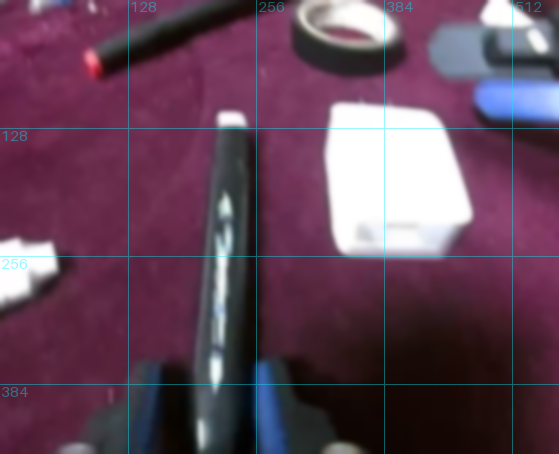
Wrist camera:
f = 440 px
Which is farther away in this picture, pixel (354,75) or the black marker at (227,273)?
pixel (354,75)

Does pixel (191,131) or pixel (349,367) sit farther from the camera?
pixel (191,131)

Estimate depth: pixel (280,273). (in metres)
0.150 m

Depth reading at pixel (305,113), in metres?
0.194 m

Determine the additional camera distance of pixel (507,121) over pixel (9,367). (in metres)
0.081 m

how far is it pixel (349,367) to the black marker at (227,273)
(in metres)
0.049 m

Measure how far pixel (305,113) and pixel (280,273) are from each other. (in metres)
0.082 m

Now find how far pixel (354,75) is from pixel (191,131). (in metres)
0.089 m

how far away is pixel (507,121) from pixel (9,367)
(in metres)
0.251 m

